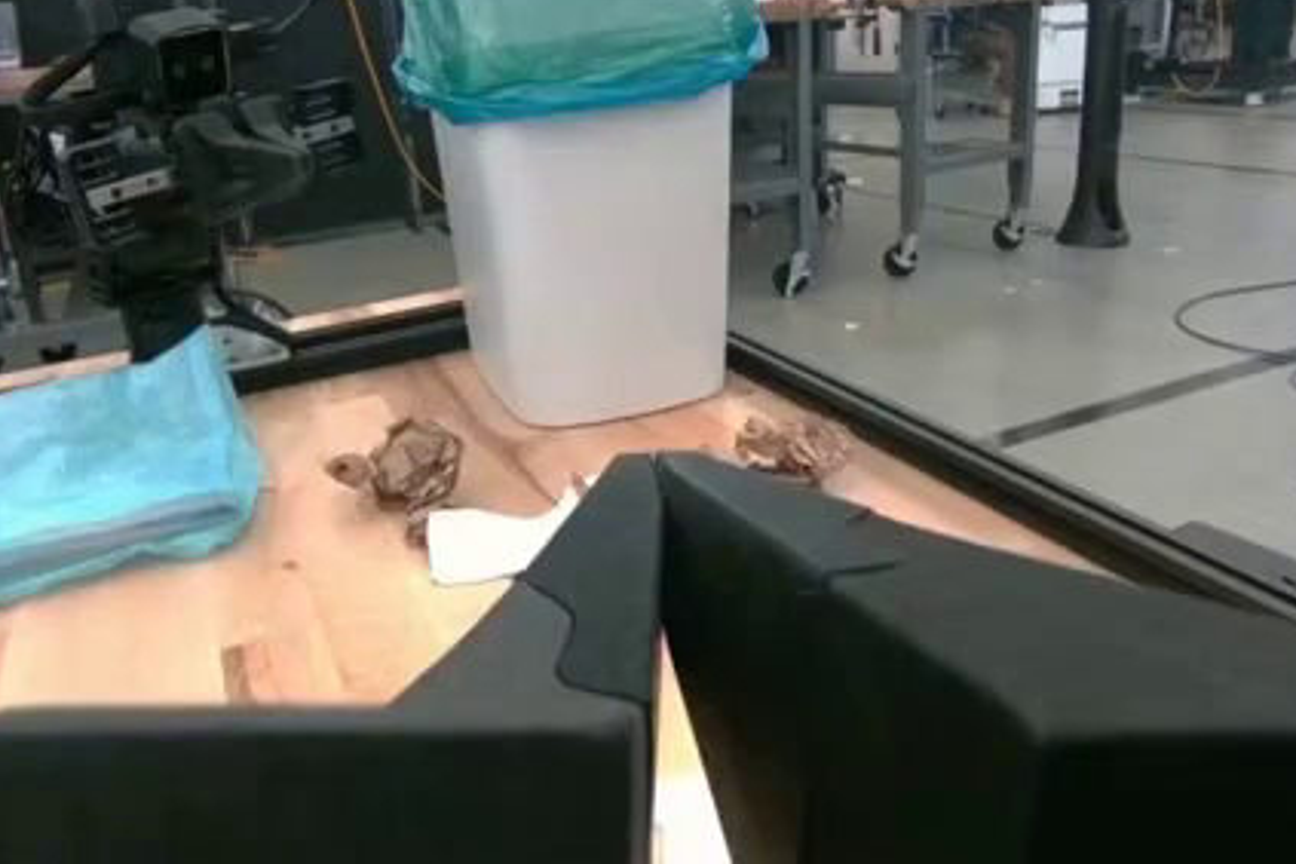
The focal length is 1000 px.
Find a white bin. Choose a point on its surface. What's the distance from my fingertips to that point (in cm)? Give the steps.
Where the fingertips would meet: pixel (651, 487), depth ≈ 10.9 cm
White bin: pixel (589, 191), depth ≈ 56.3 cm
Forward = object depth - fingertip depth = 56.3 - 10.9 = 45.4 cm
Right of the fingertips ≈ 0.9 cm
Down from the fingertips ≈ -9.0 cm
Distance = sqrt(forward^2 + right^2 + down^2) = sqrt(45.4^2 + 0.9^2 + (-9.0)^2) = 46.3 cm
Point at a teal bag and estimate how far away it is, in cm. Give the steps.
Position in the image: (568, 22)
Edges: (405, 39), (756, 5)
Size in the image = sqrt((756 - 405)^2 + (39 - 5)^2) = 353 px
Real size ≈ 20.1 cm
Distance = focal length * real size / size in the image = 1000 * 20.1 / 353 = 56.9 cm
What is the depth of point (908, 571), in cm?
6.5
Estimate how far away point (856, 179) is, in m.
4.71
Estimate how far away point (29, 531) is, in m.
0.51
